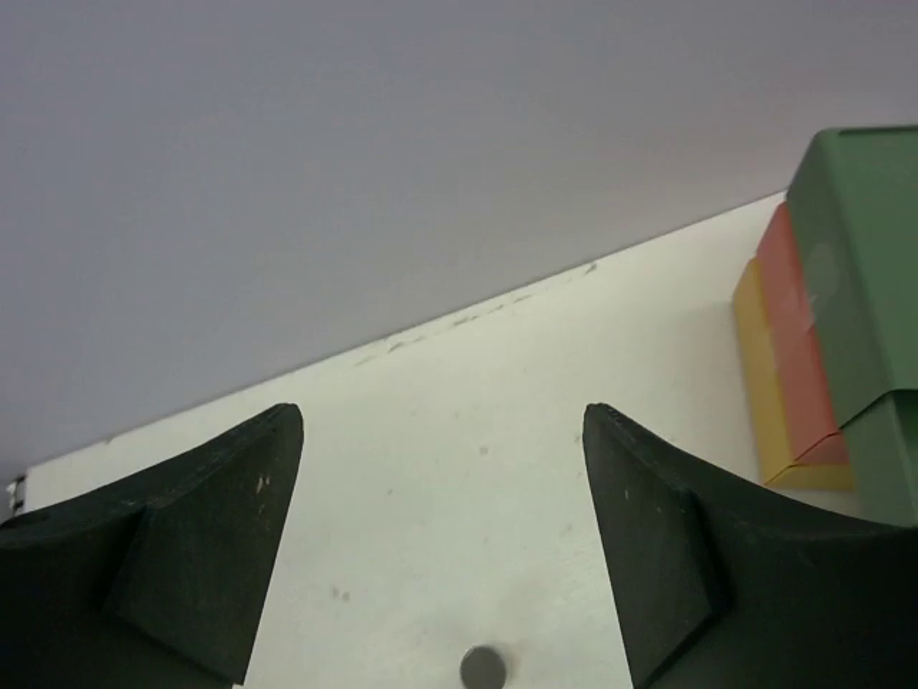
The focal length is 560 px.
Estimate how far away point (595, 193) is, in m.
0.54
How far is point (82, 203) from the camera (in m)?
0.37
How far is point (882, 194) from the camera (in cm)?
35.9
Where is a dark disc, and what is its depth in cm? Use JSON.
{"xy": [484, 666], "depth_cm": 35.3}
